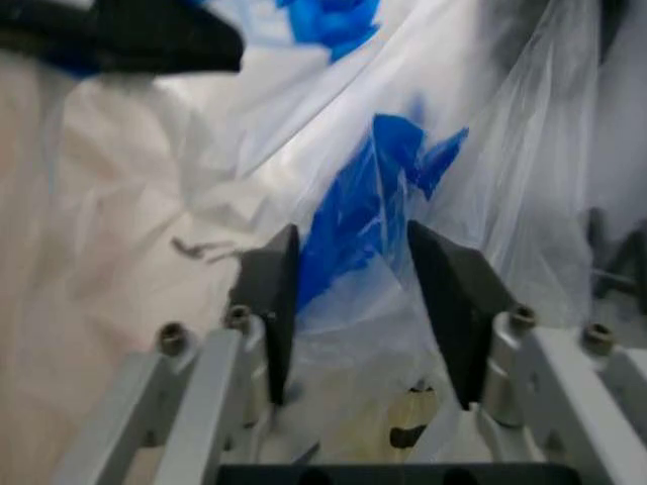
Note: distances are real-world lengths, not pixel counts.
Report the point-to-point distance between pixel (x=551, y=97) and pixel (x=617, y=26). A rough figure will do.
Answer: Approx. 3 cm.
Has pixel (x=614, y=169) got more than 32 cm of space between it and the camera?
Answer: No.
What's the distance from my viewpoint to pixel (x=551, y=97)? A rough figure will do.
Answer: Approx. 18 cm.
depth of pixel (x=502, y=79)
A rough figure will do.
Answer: Approx. 19 cm.
